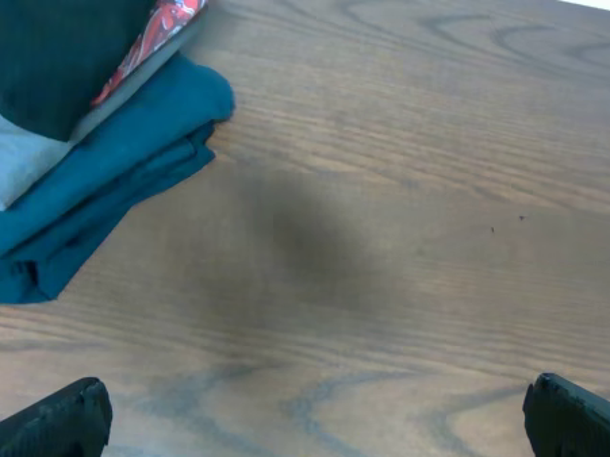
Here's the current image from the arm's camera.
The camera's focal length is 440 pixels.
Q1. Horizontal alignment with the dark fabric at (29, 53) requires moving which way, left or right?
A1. left

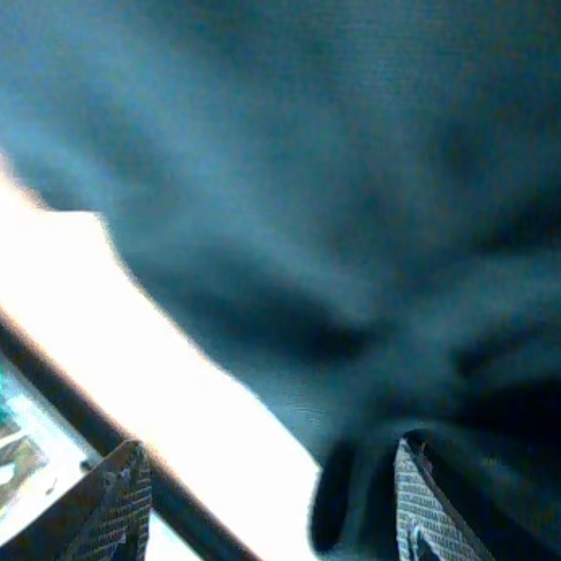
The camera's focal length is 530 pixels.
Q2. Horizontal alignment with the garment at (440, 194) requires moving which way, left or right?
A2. right

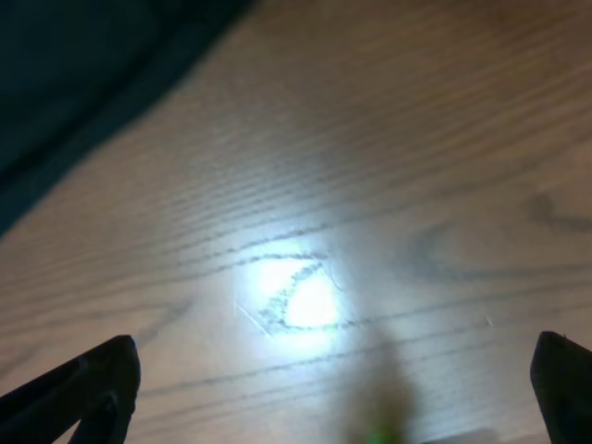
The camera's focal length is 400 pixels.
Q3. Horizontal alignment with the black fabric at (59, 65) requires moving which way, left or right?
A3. left

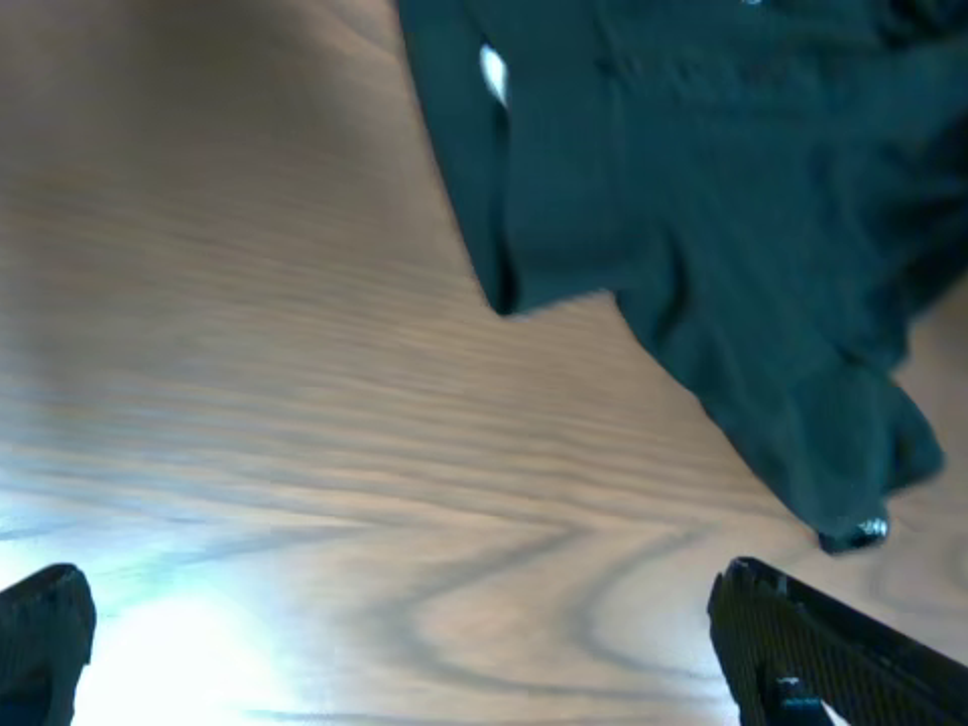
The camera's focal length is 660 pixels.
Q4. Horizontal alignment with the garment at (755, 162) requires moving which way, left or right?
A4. right

